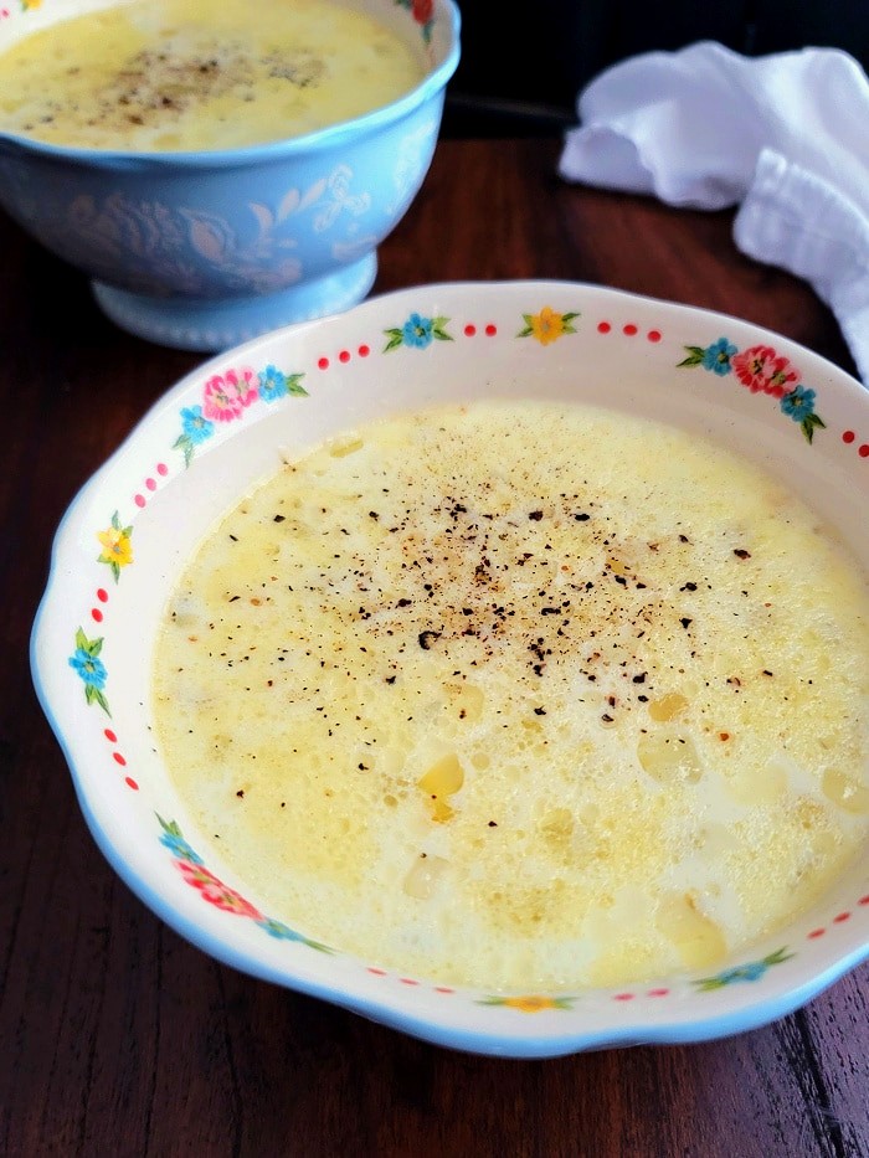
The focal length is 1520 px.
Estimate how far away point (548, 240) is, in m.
0.467
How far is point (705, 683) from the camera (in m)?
0.311
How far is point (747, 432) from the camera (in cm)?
35.3
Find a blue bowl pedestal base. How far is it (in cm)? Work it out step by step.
Pixel: (232, 310)
Opposite edges: (116, 323), (366, 293)
Span in the image = √((366 − 116)² + (323 − 293)²) = 252 px
Physical span ≈ 6.9 cm
Depth = focal length × physical span / span in the image = 1520 × 6.9 / 252 = 41.6 cm
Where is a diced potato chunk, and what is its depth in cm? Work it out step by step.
Pixel: (442, 785)
Opposite edges: (435, 819), (450, 752)
Span in the image = √((450 − 435)² + (819 − 752)²) = 69 px
Physical span ≈ 1.3 cm
Depth = focal length × physical span / span in the image = 1520 × 1.3 / 69 = 28.6 cm
